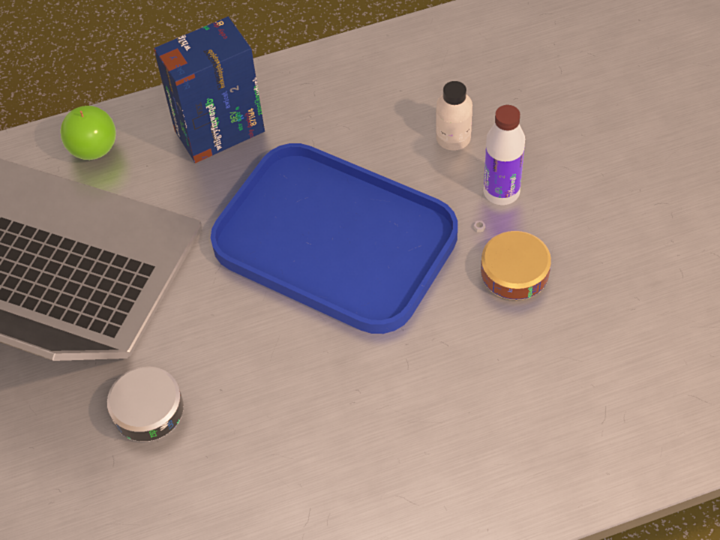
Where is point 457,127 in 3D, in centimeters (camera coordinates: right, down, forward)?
(12.7, -18.6, 167.8)

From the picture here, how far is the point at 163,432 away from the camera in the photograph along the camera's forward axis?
1.49 m

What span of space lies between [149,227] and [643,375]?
0.65 m

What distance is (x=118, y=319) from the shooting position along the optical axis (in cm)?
157.8

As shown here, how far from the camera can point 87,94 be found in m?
2.98

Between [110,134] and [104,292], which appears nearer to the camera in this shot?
[104,292]

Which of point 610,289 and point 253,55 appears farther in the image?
point 253,55

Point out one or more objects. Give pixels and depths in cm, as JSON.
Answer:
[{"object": "can", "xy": [145, 403], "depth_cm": 148.7}]

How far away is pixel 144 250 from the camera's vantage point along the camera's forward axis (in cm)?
163.4

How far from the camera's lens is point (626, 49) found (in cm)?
180.3

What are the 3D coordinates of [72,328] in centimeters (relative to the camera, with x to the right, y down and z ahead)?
(-35.2, 7.1, 157.5)

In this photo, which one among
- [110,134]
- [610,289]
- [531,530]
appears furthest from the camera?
[110,134]

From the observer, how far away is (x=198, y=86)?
1.61 m

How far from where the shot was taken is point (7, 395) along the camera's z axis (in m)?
1.54

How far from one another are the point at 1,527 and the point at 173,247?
1.331 ft

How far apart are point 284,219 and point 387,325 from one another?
0.22 meters

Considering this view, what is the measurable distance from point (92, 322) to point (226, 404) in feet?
0.66

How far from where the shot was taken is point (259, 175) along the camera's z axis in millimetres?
1692
